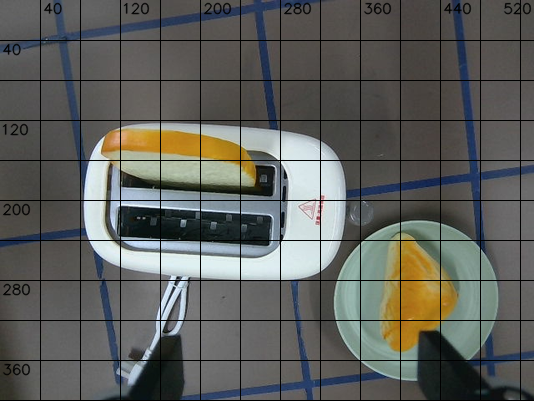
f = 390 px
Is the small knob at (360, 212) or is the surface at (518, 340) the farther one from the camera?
That's the surface at (518, 340).
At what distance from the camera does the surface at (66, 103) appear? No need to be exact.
It's 48cm away.
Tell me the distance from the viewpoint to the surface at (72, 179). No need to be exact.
Depth: 49cm.
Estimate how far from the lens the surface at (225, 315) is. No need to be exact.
50cm.
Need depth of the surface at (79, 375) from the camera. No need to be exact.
About 51cm from the camera.
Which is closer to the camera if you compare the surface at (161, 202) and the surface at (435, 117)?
Going with the surface at (161, 202).
